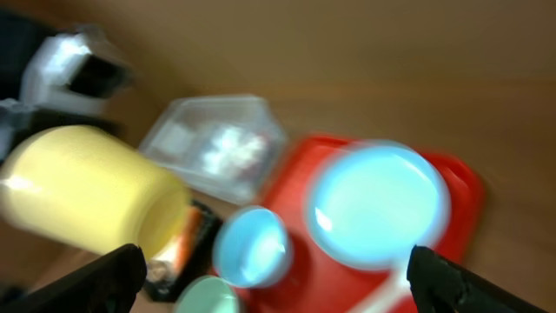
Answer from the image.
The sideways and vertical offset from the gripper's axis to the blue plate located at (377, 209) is 14.0cm right and 16.0cm down.
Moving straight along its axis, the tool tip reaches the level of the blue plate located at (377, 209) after 25.4cm.
